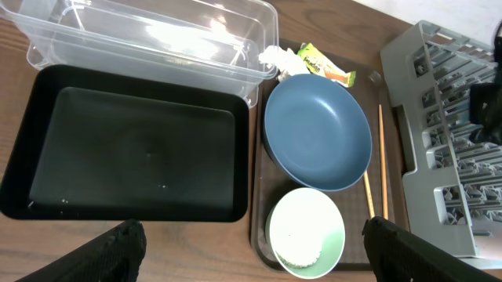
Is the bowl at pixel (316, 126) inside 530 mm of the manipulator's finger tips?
Yes.
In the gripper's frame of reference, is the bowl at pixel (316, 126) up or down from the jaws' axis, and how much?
107 mm down.
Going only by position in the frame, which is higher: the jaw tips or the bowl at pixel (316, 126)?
The bowl at pixel (316, 126).
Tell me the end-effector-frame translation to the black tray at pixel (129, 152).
169 mm to the left, 95 mm down, 235 mm forward.
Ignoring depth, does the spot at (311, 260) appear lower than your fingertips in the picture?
Yes.
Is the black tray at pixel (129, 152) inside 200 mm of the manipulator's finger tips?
No.
